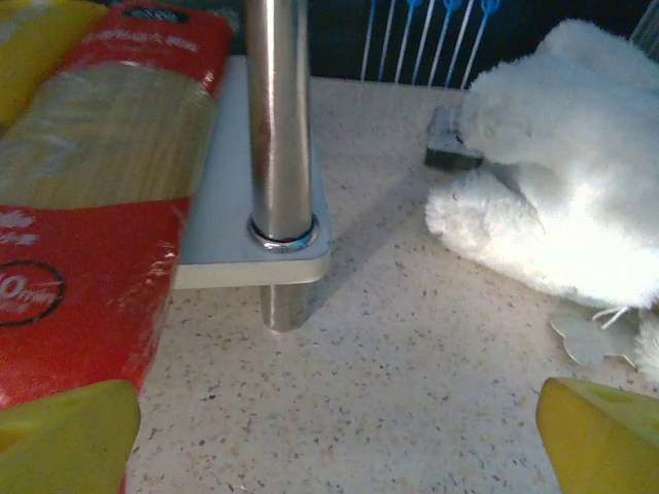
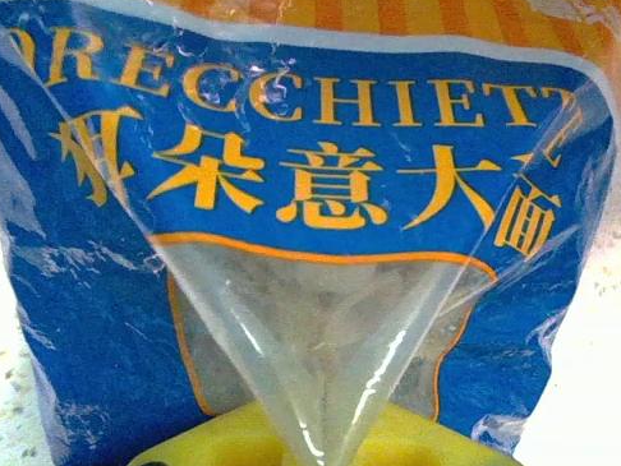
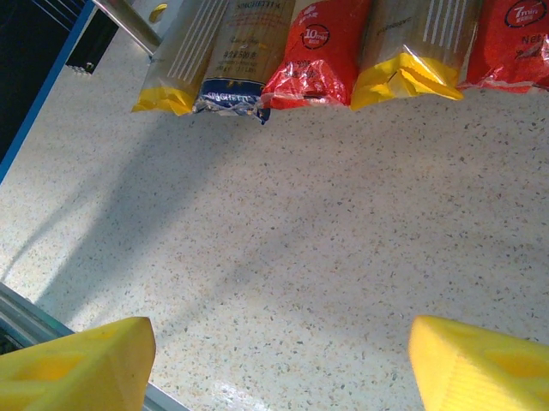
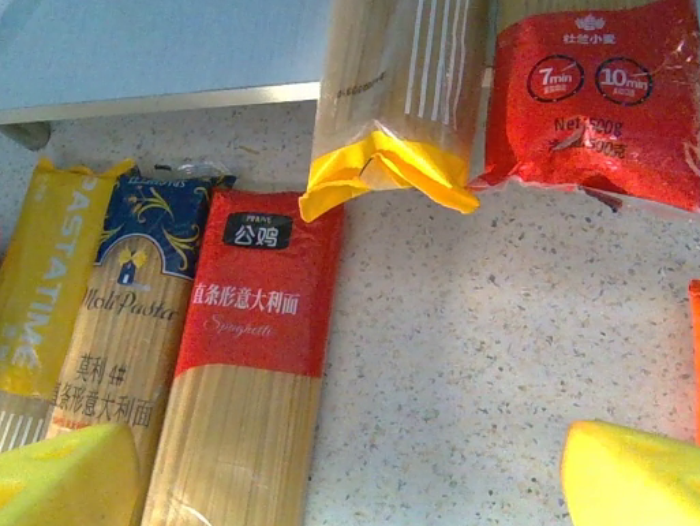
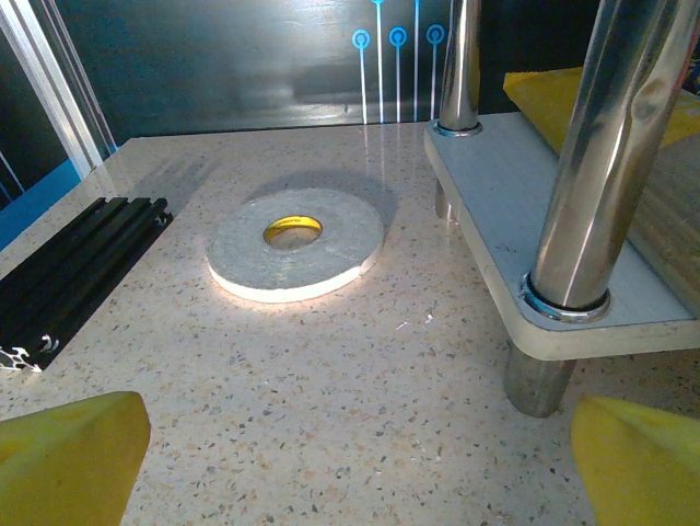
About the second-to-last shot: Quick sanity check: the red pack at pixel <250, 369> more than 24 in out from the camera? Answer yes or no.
No
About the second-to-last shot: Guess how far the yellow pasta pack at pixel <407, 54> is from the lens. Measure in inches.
I'd say 8.7 in.
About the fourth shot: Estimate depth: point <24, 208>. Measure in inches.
About 13.9 in from the camera.
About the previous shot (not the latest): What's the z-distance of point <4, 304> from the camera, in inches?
Roughly 12.9 in from the viewpoint.
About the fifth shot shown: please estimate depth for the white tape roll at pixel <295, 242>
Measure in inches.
Roughly 11.8 in.
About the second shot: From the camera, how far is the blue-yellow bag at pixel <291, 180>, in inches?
I'd estimate 3.3 in.
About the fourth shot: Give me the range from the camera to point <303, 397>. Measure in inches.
10.6 in or so.
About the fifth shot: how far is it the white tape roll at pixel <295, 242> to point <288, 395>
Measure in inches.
Around 4.9 in.
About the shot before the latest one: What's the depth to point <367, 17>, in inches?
Approximately 9.3 in.
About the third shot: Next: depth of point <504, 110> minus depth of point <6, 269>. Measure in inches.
Approximately -8.9 in.
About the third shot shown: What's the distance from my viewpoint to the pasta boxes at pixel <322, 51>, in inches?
Approximately 9.5 in.
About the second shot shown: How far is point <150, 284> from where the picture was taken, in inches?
3.2 in, roughly.
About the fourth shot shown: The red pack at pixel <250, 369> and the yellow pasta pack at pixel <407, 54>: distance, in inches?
Just about 6.6 in.
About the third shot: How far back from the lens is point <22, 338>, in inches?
It's roughly 17.1 in from the lens.
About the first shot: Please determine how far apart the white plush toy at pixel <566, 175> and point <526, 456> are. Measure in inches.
It comes to 5.2 in.
